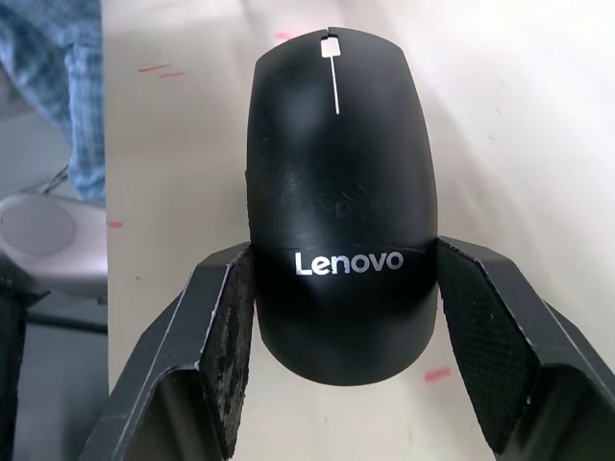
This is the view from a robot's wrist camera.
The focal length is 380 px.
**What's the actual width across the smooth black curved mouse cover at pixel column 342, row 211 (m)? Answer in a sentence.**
The smooth black curved mouse cover at pixel column 342, row 211 has a width of 0.05 meters.

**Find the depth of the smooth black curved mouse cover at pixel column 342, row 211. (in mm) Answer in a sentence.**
The range from the camera to the smooth black curved mouse cover at pixel column 342, row 211 is 92 millimeters.

